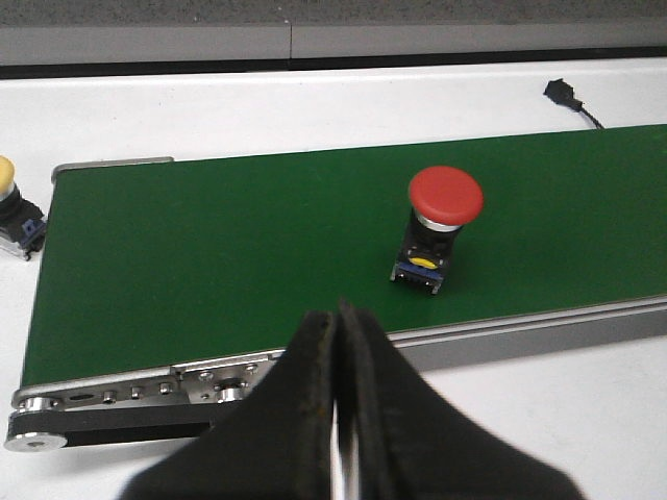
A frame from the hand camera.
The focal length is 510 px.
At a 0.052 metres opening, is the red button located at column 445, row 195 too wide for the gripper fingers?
no
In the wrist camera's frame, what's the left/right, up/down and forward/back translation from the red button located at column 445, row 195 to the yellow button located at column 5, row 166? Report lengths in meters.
0.27 to the left, 0.02 up, 0.09 forward
